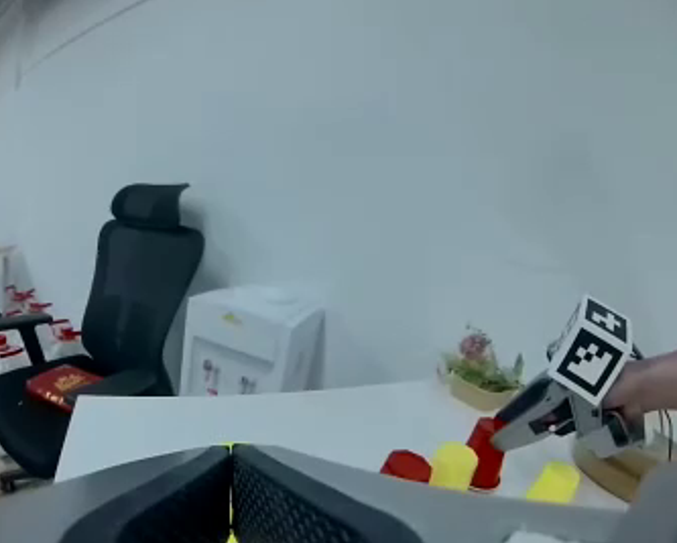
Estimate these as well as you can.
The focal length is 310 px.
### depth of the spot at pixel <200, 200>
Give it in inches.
40.8in

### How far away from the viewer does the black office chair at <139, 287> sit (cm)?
86.0cm

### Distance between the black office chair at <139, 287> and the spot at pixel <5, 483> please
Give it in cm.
91.3cm

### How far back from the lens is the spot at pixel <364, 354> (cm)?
93.8cm

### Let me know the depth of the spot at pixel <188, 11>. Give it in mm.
999mm

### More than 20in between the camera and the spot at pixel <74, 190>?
yes

